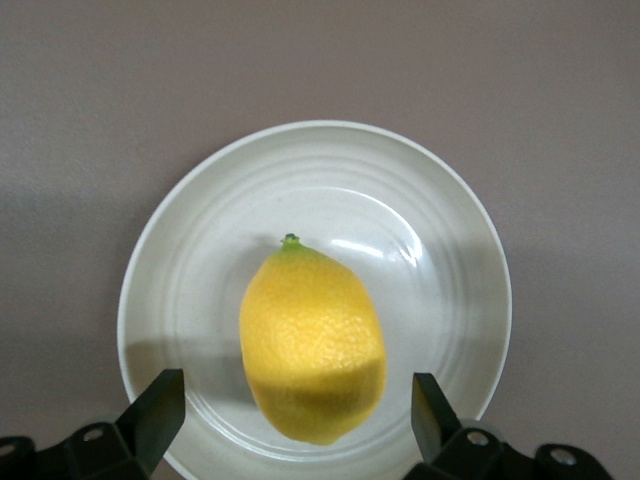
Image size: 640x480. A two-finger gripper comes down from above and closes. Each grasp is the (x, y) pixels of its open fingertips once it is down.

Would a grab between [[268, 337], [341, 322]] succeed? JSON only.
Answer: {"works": false, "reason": "too_narrow"}

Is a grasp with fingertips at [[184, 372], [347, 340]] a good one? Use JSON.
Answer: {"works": false, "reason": "finger_hits_object"}

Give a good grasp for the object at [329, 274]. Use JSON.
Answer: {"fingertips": [[215, 349], [388, 311]]}

